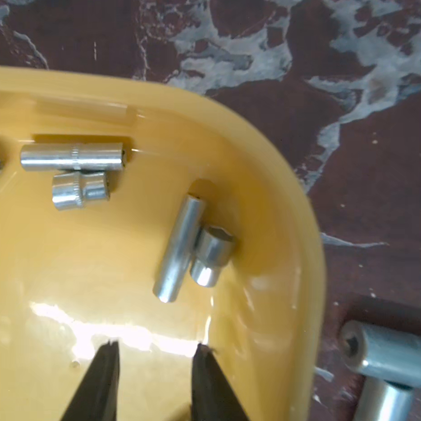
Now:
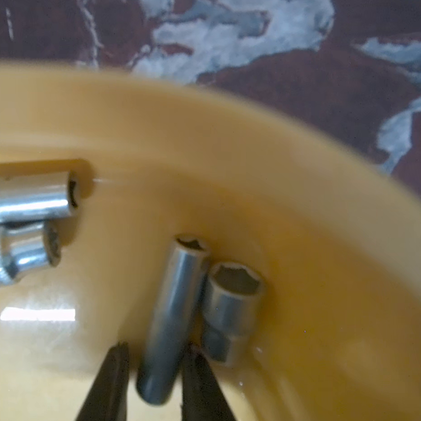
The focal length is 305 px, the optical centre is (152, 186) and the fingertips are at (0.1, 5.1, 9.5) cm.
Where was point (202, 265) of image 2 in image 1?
[201, 213]
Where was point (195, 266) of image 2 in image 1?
[197, 212]
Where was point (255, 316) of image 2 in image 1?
[228, 254]
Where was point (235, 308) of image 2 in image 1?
[217, 249]
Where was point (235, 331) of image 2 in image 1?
[215, 263]
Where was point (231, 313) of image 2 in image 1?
[214, 252]
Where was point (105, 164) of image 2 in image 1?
[145, 138]
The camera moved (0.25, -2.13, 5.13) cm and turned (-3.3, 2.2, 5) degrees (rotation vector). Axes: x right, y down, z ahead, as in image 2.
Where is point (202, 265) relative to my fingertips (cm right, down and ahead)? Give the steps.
In image 1: (201, 213)
Lens distortion: small
Without the rotation = (201, 213) rotated by (3.3, -2.2, -5) degrees = (190, 191)
Parallax in y = 191 - 265 = -74 px
Pixels from centre = 191 - 186 = 5 px
Depth = (focal length · move down - pixels from centre · move ahead) / parallax = (305 · (-2.13) - 5 · 5.13) / (-74) = (-649.65 - 25.65) / (-74) = -675.3 / (-74) = 9.1 cm
Right of the camera ≈ 1.5 cm
Down from the camera ≈ 2.2 cm
From the fingertips = (right, down, depth) - fingertips = (1.5, 2.2, 9.1) - (0.1, 5.1, 9.5) = (1.4, -2.9, -0.4) cm
Would closing now pinch that exact spot? no
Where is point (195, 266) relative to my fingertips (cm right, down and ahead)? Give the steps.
In image 1: (197, 212)
Lens distortion: small
Without the rotation = (197, 212) rotated by (3.3, -2.2, -5) degrees = (186, 191)
Parallax in y = 191 - 266 = -75 px
Pixels from centre = 191 - 186 = 5 px
Depth = (focal length · move down - pixels from centre · move ahead) / parallax = (305 · (-2.13) - 5 · 5.13) / (-75) = (-649.65 - 25.65) / (-75) = -675.3 / (-75) = 9.0 cm
Right of the camera ≈ 1.3 cm
Down from the camera ≈ 2.2 cm
From the fingertips = (right, down, depth) - fingertips = (1.3, 2.2, 9.0) - (0.1, 5.1, 9.5) = (1.2, -2.9, -0.5) cm
Would closing now pinch that exact spot? no
